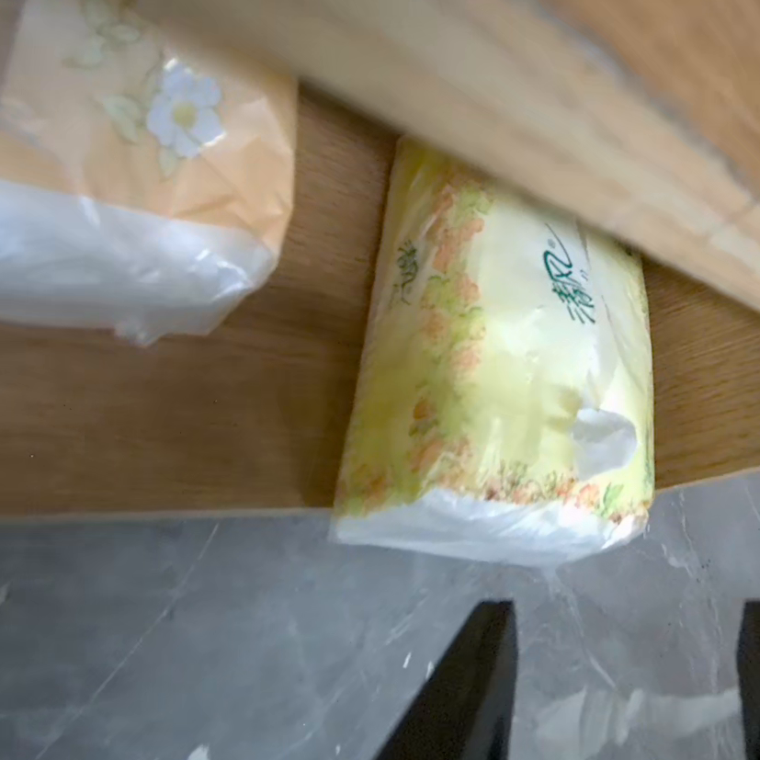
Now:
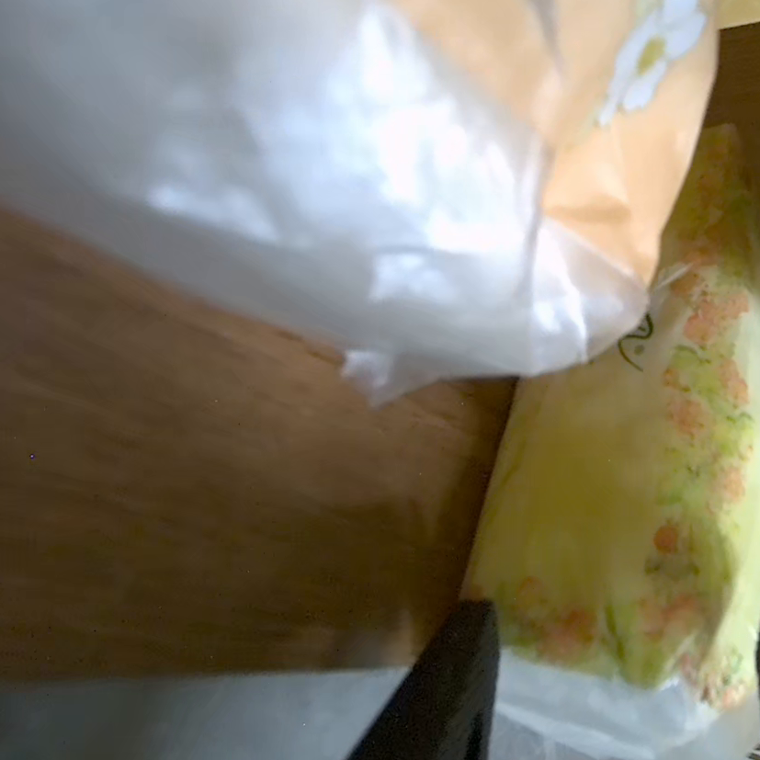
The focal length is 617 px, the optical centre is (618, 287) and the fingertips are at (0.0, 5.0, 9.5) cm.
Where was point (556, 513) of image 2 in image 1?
[371, 419]
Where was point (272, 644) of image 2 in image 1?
[189, 496]
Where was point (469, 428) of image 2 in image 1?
[333, 359]
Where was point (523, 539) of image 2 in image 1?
[359, 441]
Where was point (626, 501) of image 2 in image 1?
[400, 395]
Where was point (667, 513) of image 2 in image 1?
[420, 393]
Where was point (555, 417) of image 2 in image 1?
[375, 357]
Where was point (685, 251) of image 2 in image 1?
[435, 203]
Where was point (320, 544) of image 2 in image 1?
[207, 442]
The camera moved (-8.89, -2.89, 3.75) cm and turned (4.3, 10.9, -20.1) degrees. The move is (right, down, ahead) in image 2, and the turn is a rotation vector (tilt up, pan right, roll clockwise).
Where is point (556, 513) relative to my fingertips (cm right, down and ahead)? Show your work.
Same point in image 1: (371, 419)
Lens distortion: small
Without the rotation = (371, 419) rotated by (-4.3, -10.9, 20.1) degrees = (174, 357)
Disparity in x = 174 - 556 = -382 px
Pixels from centre = 174 - 618 = -444 px
Depth = (focal length * move right - pixels from centre * move ahead) / disparity = (617 * (-8.89) - (-444) * 3.75) / (-382) = (-5485.13 - (-1665)) / (-382) = -3820.13 / (-382) = 10.0 cm
Right of the camera: about -1.0 cm
Down from the camera: about 3.4 cm
From the fingertips = (right, down, depth) - fingertips = (-1.0, 3.4, 10.0) - (0.0, 5.0, 9.5) = (-1.0, -1.6, 0.5) cm
Would closing now pinch that exact spot? maybe
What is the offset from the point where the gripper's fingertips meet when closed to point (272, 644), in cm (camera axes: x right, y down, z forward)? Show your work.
Same point in image 1: (189, 496)
Lens distortion: small
Without the rotation = (189, 496) rotated by (-4.3, -10.9, 20.1) degrees = (-95, 373)
Disparity in x = -95 - 272 = -367 px
Pixels from centre = -95 - 618 = -713 px
Depth = (focal length * move right - pixels from centre * move ahead) / disparity = (617 * (-8.89) - (-713) * 3.75) / (-367) = (-5485.13 - (-2673.75)) / (-367) = -2811.38 / (-367) = 7.7 cm
Right of the camera: about -4.3 cm
Down from the camera: about 4.2 cm
From the fingertips = (right, down, depth) - fingertips = (-4.3, 4.2, 7.7) - (0.0, 5.0, 9.5) = (-4.3, -0.8, -1.8) cm
Would closing now pinch that exact spot? maybe
